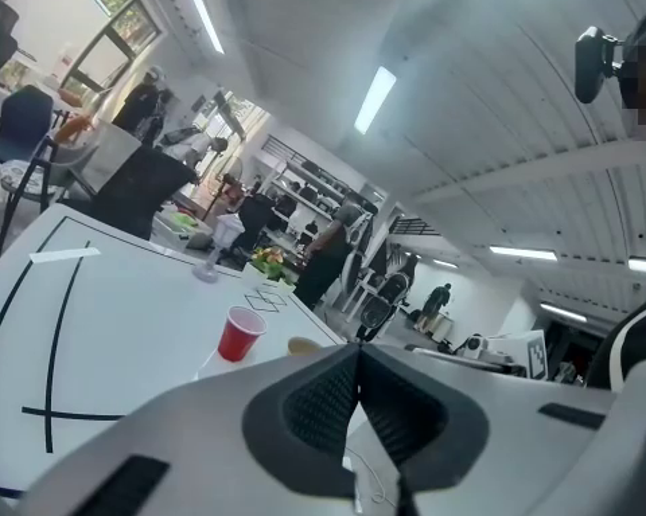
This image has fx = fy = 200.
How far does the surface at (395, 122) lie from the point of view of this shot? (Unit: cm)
Its depth is about 217.9 cm.
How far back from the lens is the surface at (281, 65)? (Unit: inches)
The surface at (281, 65) sits about 88.7 in away.
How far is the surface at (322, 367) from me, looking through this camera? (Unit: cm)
I'd say 8.3 cm.
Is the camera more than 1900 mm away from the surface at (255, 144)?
Yes.
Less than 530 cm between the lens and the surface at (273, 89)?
Yes.
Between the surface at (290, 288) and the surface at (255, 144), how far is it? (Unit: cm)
About 424.8 cm apart.
